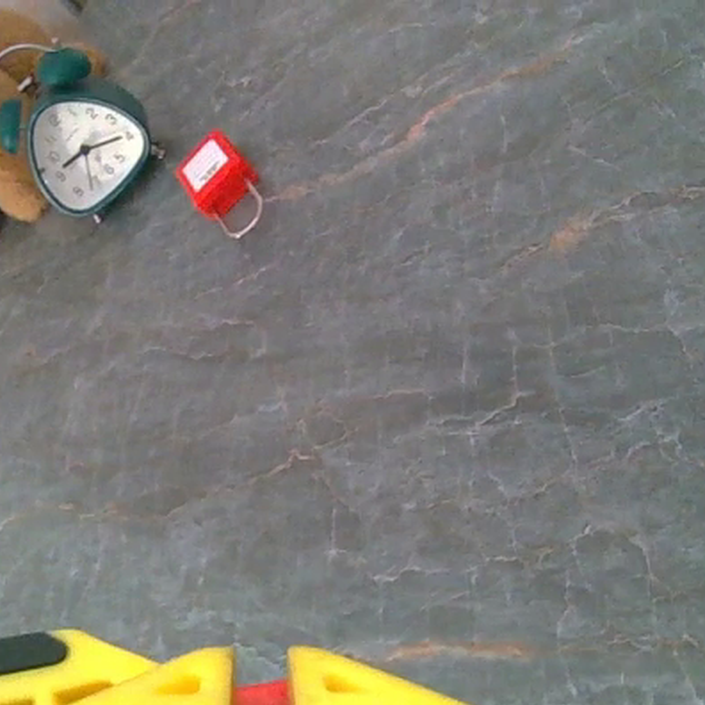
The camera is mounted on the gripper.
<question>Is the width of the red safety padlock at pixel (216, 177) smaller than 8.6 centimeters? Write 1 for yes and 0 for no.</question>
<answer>1</answer>
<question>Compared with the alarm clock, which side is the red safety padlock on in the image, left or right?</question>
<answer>Right.</answer>
